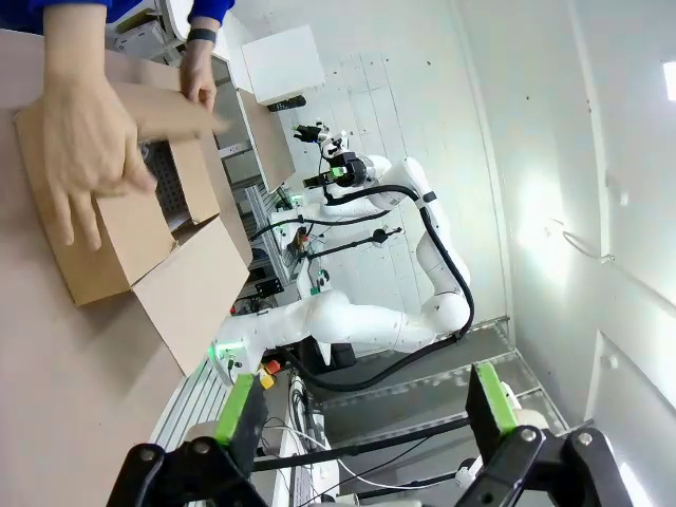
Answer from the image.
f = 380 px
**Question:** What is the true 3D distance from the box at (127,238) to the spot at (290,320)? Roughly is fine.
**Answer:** ~0.7 m

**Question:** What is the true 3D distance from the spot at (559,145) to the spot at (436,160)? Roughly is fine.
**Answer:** ~1.3 m

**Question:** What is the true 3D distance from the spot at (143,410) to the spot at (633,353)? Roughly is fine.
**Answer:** ~2.6 m

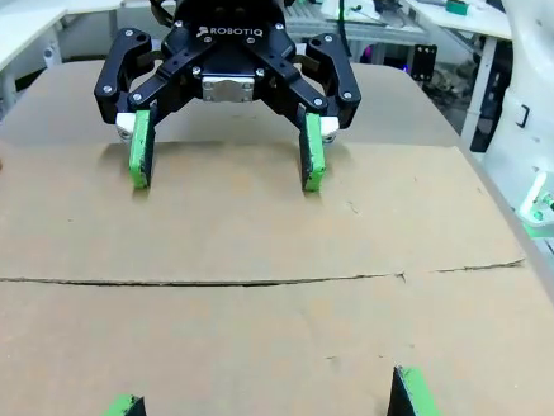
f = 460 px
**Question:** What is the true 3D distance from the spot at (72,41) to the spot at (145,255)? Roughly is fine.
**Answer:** ~3.0 m

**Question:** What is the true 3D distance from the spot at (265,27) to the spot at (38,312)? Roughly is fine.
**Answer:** ~0.2 m

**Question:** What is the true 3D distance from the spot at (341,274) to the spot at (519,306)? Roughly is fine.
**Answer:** ~0.1 m

